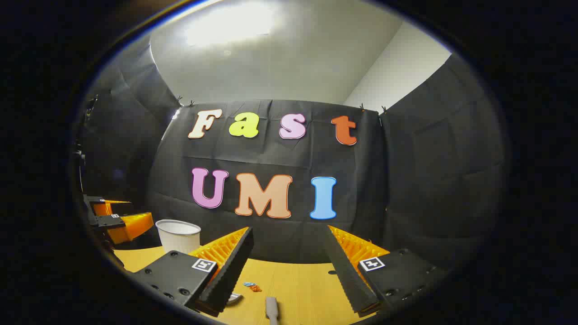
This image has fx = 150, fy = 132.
If I'm looking through this camera, how far away is the surface at (240, 184), in cm? Leave out the unit.
93.2

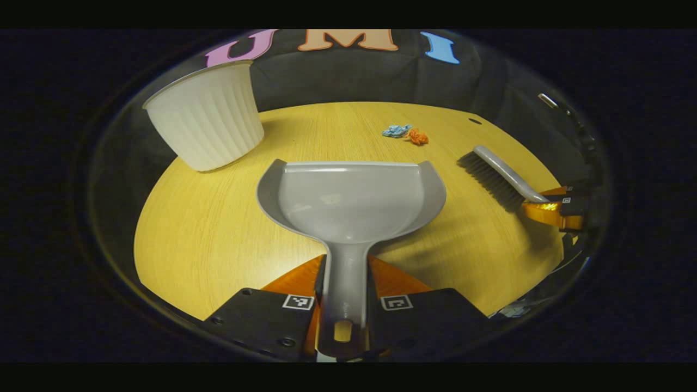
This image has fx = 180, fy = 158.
If I'm looking through this camera, how far away is the surface at (494, 214), in cm? Leave out the unit.
17.1

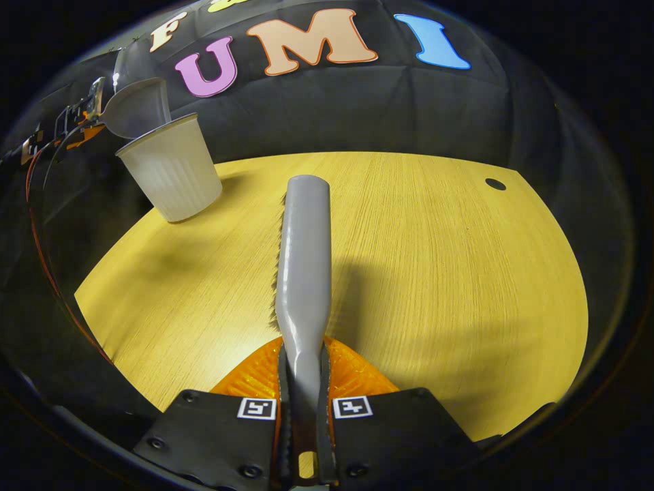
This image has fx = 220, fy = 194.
If I'm looking through this camera, how far away is the yellow wood-grain desktop near (426, 272), in cm? Leave out the unit.
23.2

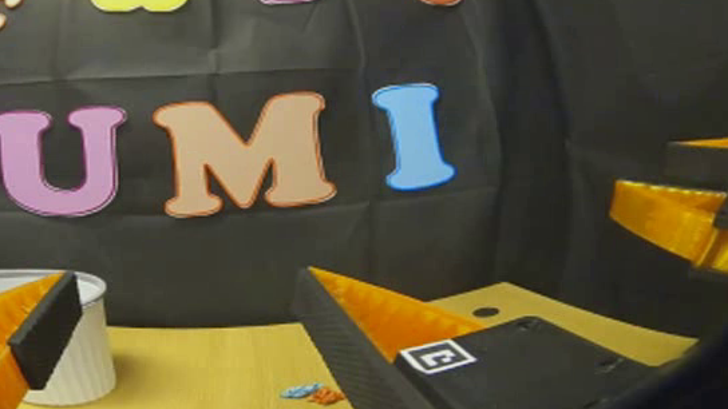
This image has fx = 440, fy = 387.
If I'm looking through this camera, how far away is the surface at (186, 253), in cm? Leave out the unit.
68.2

